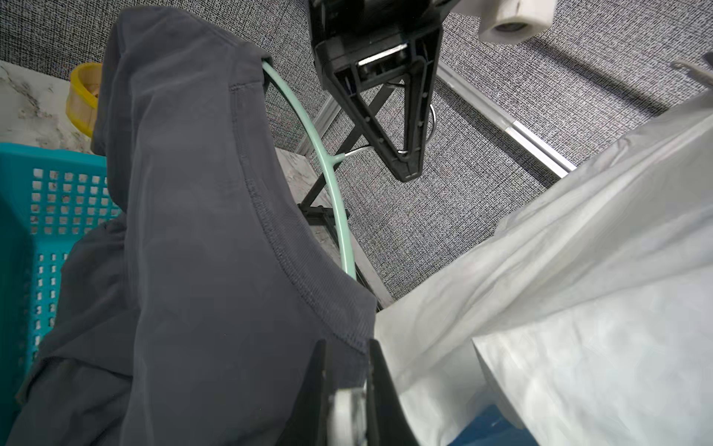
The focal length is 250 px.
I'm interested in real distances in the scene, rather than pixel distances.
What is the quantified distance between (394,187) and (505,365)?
0.623 m

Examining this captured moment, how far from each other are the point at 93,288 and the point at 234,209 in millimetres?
262

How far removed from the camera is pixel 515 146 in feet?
1.877

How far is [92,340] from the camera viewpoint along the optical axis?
0.226 metres

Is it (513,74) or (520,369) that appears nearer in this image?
(520,369)

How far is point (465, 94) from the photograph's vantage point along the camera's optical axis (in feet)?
2.050

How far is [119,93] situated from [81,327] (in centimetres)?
21.0

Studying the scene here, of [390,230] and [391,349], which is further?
[390,230]

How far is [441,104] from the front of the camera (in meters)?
0.691

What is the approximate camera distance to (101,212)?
1.016 feet

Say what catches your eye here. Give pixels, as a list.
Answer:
- hanger (327, 166)

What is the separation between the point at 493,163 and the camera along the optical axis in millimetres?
599

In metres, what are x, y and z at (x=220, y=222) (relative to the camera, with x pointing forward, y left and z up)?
(0.130, 0.066, -0.003)

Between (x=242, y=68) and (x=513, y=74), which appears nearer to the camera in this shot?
(x=242, y=68)

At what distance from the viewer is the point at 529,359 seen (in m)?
0.161

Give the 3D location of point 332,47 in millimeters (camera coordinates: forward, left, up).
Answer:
(122, 7, 77)

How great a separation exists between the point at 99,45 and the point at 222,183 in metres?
0.639

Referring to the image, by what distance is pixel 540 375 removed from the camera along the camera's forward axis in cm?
15.2
